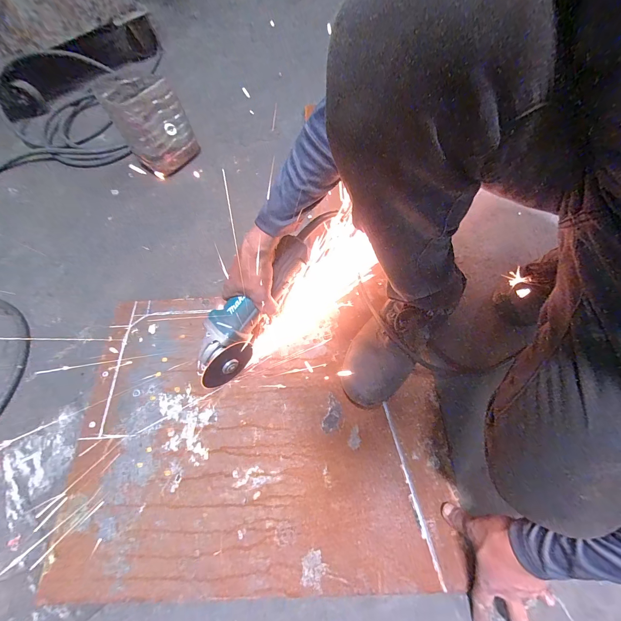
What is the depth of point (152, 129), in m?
0.71
